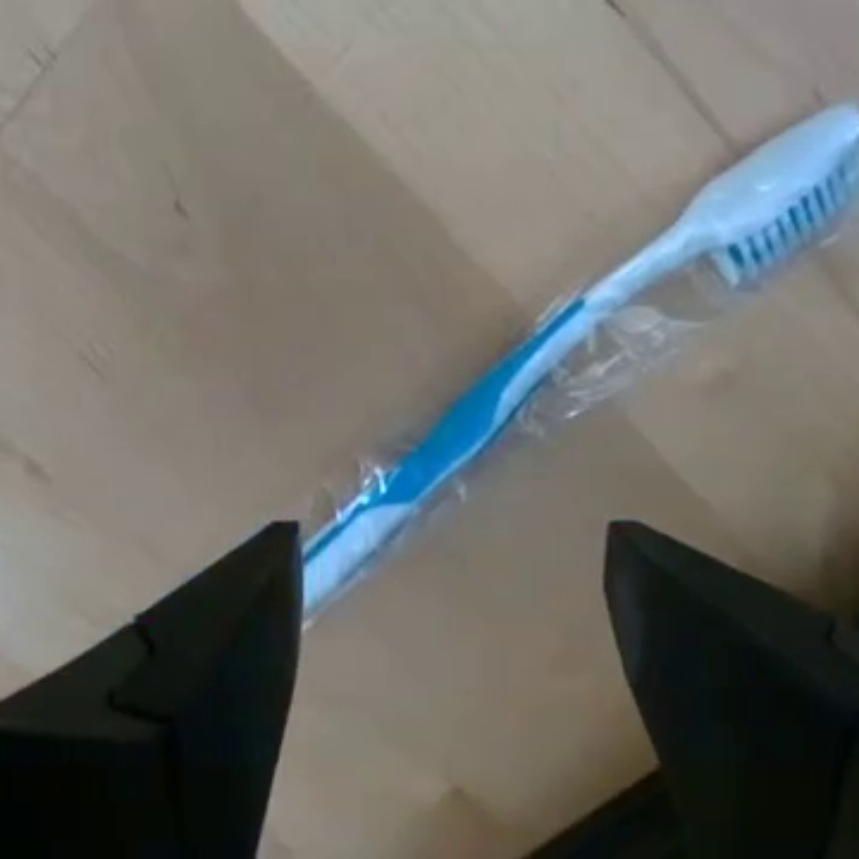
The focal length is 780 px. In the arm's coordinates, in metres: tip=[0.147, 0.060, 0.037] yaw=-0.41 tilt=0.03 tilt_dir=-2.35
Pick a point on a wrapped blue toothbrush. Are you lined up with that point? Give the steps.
Wrapped blue toothbrush: at (549, 359)
Where the gripper would land: (448, 434)
Offset right in the image ≈ 0.019 m
Offset up in the image ≈ 0.015 m
Image right, in the arm's axes = (cos(yaw), sin(yaw)) = (cos(-0.41), sin(-0.41)) = (0.917, -0.399)
Image up, in the arm's axes = (-sin(yaw), cos(yaw)) = (0.399, 0.917)
Move = offset right · image right + offset up · image up = 0.019 · (0.917, -0.399) + 0.015 · (0.399, 0.917) = (0.023, 0.006) m
Goal = tip + move = (0.147, 0.060) + (0.023, 0.006) = (0.170, 0.066) m
Distance to move = √(0.023² + 0.006²) = 0.024 m
Lined up (within 0.02 m)? 0.024 ≥ 0.02, so no
